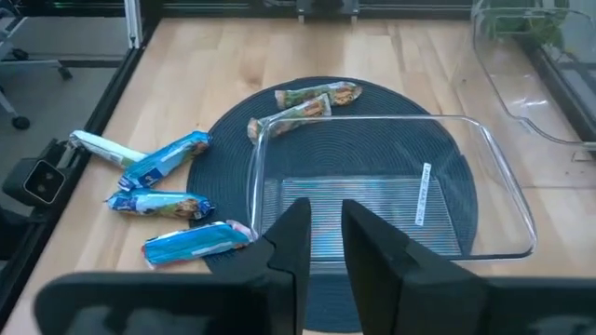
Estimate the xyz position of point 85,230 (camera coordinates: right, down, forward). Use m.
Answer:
(-0.261, 0.078, 0.367)

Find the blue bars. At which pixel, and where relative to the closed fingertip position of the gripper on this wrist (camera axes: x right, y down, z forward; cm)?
(168, 159), offset (-17.9, -2.8, 28.3)

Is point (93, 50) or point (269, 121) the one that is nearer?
point (269, 121)

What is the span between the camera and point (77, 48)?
605 mm

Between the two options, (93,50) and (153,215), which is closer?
(153,215)

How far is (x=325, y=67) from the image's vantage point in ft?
1.757

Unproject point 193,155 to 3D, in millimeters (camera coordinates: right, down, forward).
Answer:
(-144, -15, 416)

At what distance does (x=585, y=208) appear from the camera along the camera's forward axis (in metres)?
0.378

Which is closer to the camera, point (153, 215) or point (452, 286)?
point (452, 286)

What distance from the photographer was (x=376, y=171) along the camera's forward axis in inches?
16.10

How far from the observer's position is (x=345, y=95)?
1.554 ft

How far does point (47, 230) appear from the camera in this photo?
36.4 cm

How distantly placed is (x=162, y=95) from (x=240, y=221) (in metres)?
0.275

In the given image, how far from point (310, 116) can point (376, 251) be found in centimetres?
38.8

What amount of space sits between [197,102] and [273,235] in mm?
458

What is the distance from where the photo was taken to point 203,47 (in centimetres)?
57.3

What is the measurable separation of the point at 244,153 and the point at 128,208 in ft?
0.530

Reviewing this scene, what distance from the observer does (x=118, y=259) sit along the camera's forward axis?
0.345 m
